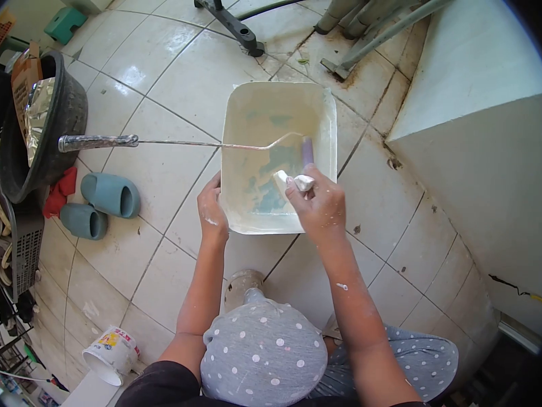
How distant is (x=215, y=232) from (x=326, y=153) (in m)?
0.279

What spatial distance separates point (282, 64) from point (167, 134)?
1.274ft

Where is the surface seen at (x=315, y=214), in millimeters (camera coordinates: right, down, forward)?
(63, 16, 291)

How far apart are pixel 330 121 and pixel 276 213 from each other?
258 millimetres

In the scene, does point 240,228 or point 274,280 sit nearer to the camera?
point 240,228

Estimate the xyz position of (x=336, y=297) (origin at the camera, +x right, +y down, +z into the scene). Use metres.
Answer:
(0.109, 0.151, 0.303)

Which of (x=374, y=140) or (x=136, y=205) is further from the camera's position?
(x=374, y=140)

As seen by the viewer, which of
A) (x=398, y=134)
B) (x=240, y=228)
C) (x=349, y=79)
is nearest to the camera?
(x=240, y=228)

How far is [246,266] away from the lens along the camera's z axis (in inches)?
20.97

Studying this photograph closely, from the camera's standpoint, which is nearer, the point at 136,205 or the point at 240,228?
the point at 240,228

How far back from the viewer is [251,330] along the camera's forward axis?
0.583ft

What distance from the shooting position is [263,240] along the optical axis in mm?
523

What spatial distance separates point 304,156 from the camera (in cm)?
50.4

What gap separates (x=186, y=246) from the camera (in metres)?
0.531

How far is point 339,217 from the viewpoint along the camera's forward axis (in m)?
0.292

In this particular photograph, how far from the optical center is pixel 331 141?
40.6 cm

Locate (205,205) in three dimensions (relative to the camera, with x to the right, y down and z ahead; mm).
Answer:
(-114, 4, 351)

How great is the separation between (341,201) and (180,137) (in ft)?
1.466

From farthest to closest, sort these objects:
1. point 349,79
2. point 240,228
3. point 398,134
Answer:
1. point 349,79
2. point 398,134
3. point 240,228

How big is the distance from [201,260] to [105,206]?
35.7 centimetres

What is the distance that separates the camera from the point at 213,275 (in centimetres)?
34.9

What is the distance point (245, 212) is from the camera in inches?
20.73

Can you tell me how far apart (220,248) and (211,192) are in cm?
10.2
